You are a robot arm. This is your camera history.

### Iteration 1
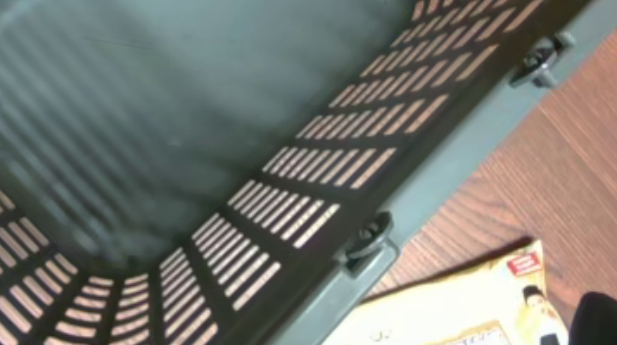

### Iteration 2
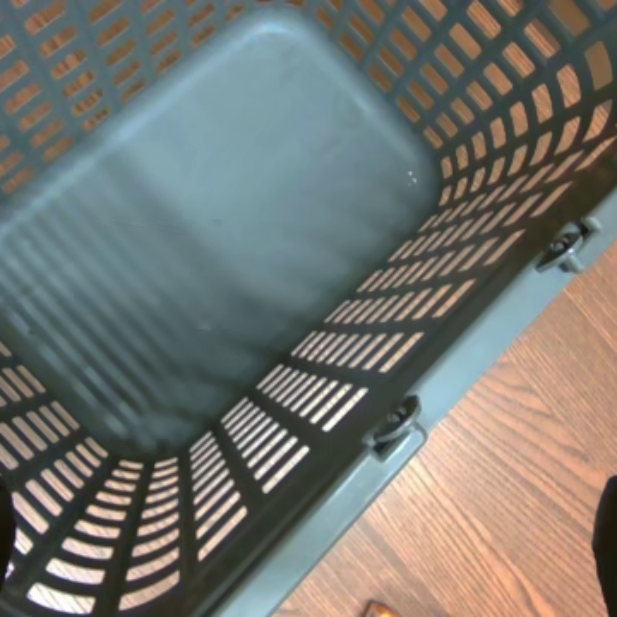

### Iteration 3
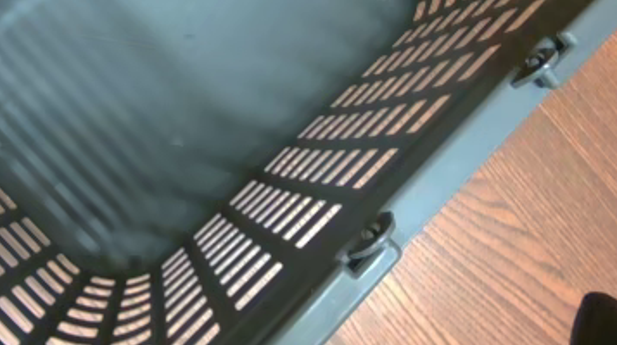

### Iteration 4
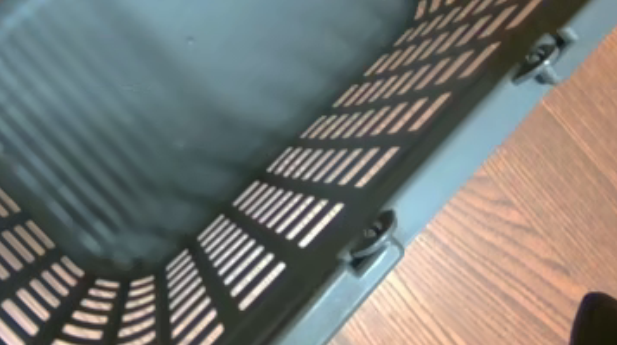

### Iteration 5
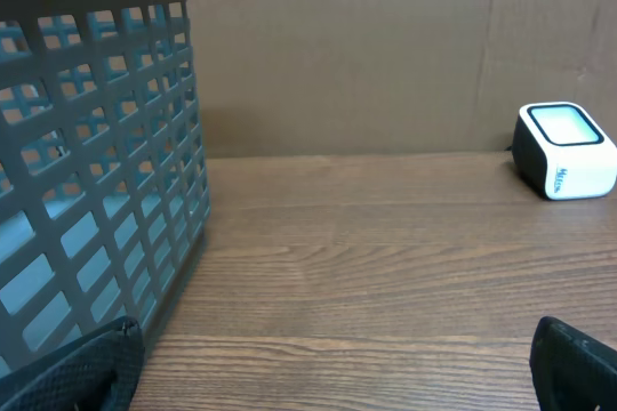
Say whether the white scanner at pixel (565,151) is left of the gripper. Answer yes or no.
No
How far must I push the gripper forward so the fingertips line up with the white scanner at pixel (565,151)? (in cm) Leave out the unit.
34.9
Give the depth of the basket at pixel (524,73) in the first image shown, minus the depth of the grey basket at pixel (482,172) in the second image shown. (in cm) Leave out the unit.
-20.3
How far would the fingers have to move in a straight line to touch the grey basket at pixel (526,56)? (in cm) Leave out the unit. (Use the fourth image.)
18.1
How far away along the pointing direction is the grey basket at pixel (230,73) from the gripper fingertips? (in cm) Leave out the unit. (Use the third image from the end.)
36.2
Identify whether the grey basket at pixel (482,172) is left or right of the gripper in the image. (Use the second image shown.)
right
